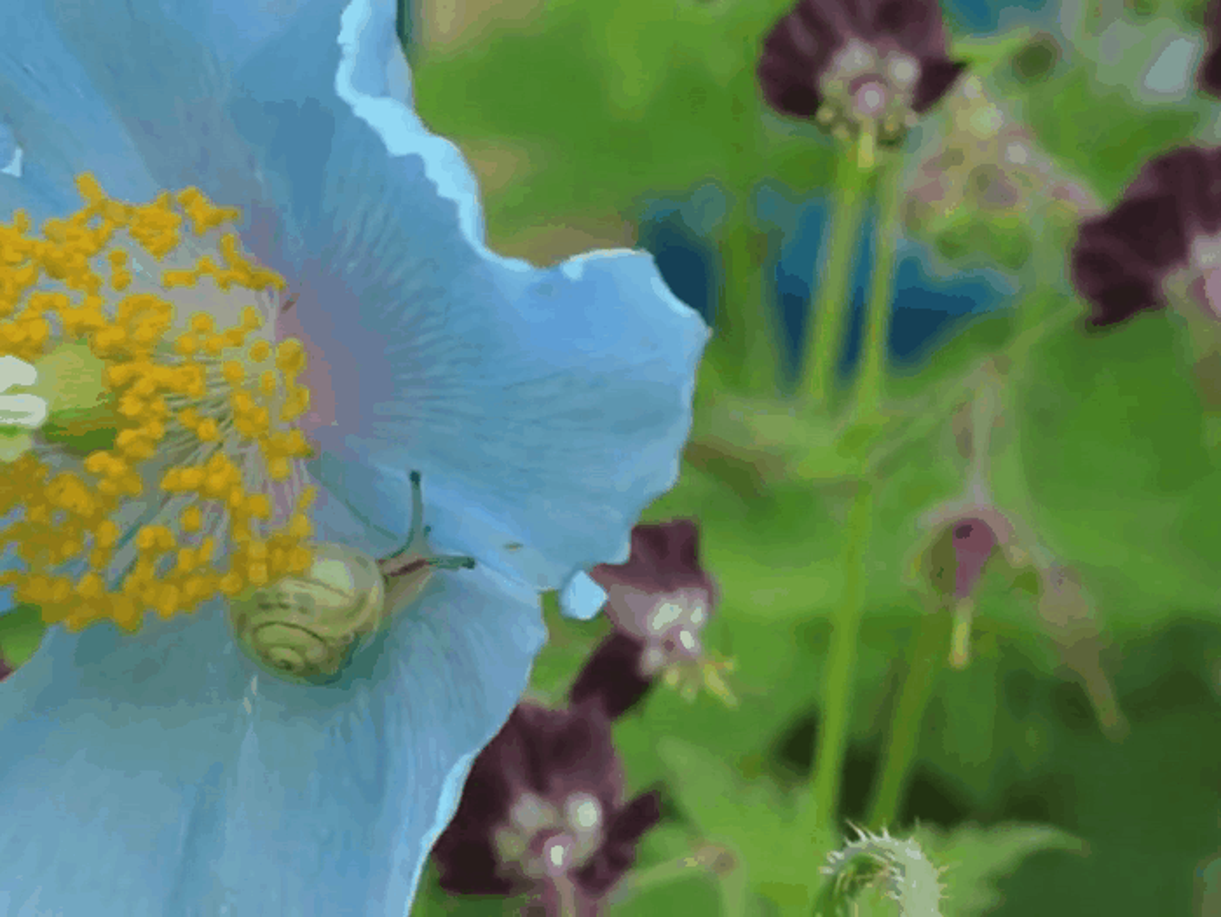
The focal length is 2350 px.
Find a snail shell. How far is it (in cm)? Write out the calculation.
Pixel: (311, 614)
Edges: (246, 652), (381, 574)
Size in the image = √((381 - 246)² + (652 - 574)²) = 156 px
True size ≈ 1.5 cm
Distance = focal length × true size / size in the image = 2350 × 1.5 / 156 = 22.6 cm
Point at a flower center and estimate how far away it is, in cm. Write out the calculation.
Pixel: (550, 835)
Edges: (497, 855), (602, 815)
Size in the image = √((602 - 497)² + (855 - 815)²) = 112 px
True size ≈ 1.2 cm
Distance = focal length × true size / size in the image = 2350 × 1.2 / 112 = 25.2 cm
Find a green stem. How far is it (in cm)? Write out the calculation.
Pixel: (843, 665)
Edges: (818, 835), (867, 480)
Size in the image = √((867 - 818)² + (835 - 480)²) = 358 px
True size ≈ 4.1 cm
Distance = focal length × true size / size in the image = 2350 × 4.1 / 358 = 26.9 cm
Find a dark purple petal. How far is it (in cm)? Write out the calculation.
Pixel: (660, 562)
Edges: (590, 574), (698, 555)
Size in the image = √((698 - 590)² + (574 - 555)²) = 110 px
True size ≈ 1.2 cm
Distance = focal length × true size / size in the image = 2350 × 1.2 / 110 = 25.6 cm
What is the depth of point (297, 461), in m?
0.23
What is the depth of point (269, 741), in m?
0.23
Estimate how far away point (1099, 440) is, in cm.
32.7
